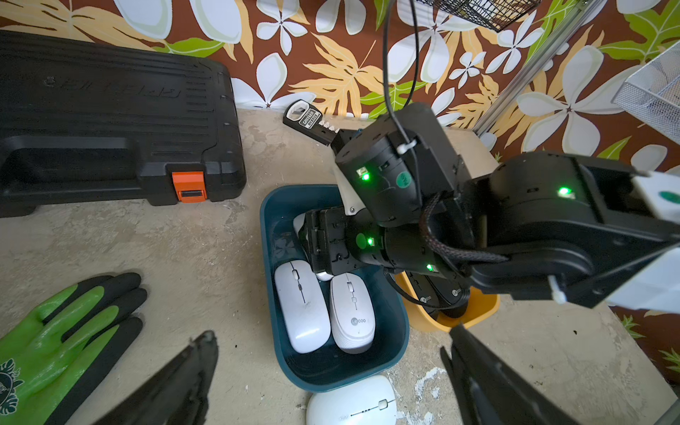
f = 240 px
Operator check: the glove @ (64, 347) left or right of TCP?
left

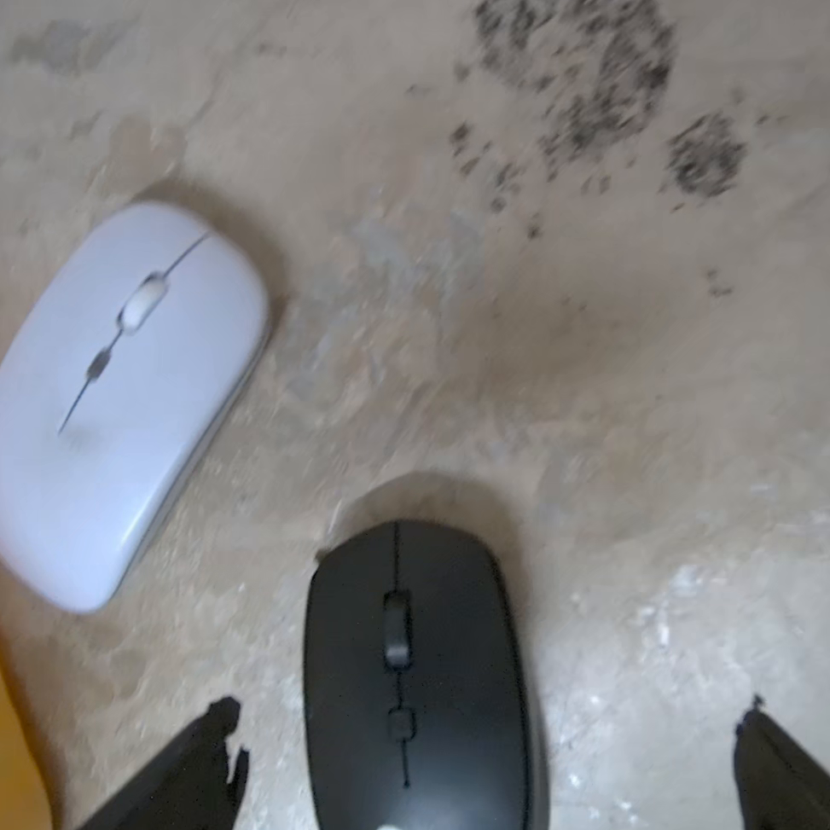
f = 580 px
Operator check: the black mouse @ (429, 810) left or right of TCP?
left

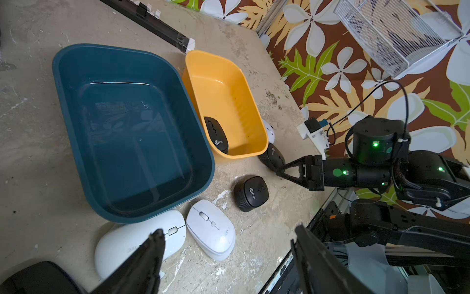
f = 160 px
Operator check: the white mouse @ (211, 228) left or right of TCP?
left

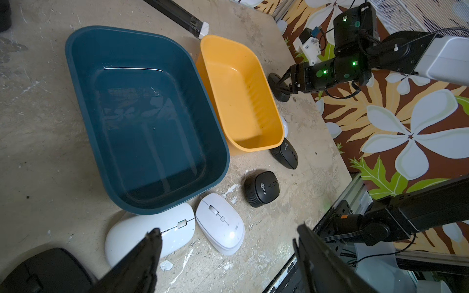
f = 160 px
Operator check: the yellow plastic tub @ (228, 64) left or right of TCP?
left

